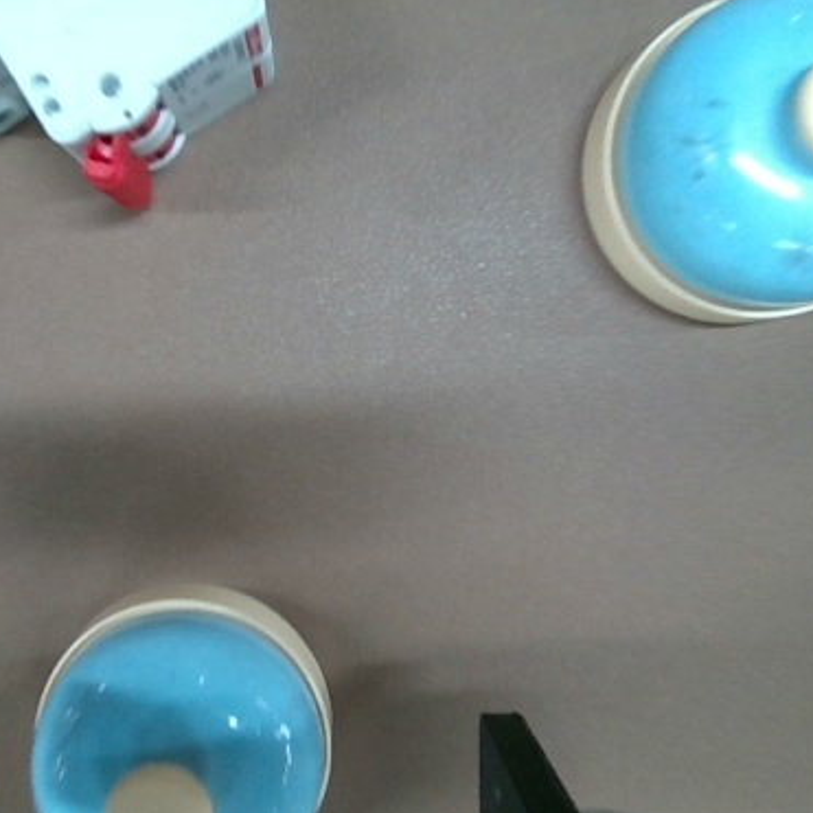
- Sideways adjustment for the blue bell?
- 0.8 centimeters to the left
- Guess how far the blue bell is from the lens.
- 15.3 centimeters
